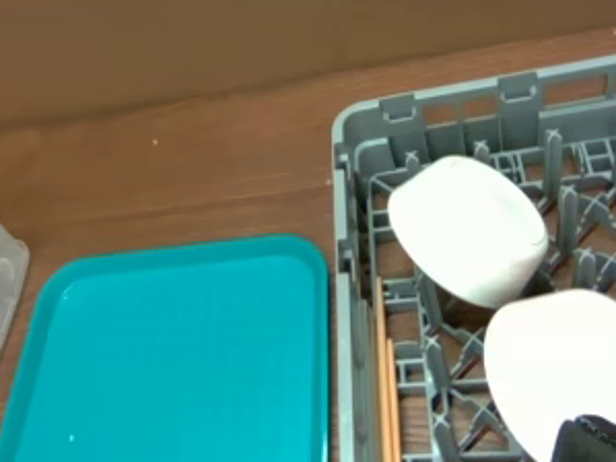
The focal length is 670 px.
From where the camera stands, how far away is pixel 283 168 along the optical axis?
27.28 inches

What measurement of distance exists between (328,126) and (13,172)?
1.342 ft

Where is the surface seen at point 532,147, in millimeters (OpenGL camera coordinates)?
(192, 73, -596)

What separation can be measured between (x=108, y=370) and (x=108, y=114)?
35.5 centimetres

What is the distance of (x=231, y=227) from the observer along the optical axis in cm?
66.8

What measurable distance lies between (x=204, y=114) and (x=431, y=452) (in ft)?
1.49

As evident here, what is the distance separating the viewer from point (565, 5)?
0.67 meters

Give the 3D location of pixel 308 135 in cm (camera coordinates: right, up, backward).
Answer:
(-0.2, 10.2, -71.0)

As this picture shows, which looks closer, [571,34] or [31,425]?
[31,425]

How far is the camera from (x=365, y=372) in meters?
0.48

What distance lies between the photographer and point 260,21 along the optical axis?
27.50 inches

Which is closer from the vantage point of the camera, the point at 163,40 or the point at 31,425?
the point at 31,425

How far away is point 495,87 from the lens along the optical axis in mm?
548

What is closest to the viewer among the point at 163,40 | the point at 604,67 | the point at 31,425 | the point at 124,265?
the point at 604,67

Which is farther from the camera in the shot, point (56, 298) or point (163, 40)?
point (163, 40)

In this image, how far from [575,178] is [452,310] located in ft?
0.51

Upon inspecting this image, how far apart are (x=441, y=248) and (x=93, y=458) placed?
0.34m

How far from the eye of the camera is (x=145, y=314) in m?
0.63

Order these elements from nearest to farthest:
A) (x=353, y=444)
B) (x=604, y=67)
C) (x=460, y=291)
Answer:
(x=353, y=444), (x=460, y=291), (x=604, y=67)

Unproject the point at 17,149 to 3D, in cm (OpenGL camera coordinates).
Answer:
(-38.0, 10.6, -83.7)

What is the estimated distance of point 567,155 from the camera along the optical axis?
597 mm

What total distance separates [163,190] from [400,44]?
299mm

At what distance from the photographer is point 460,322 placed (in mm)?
542
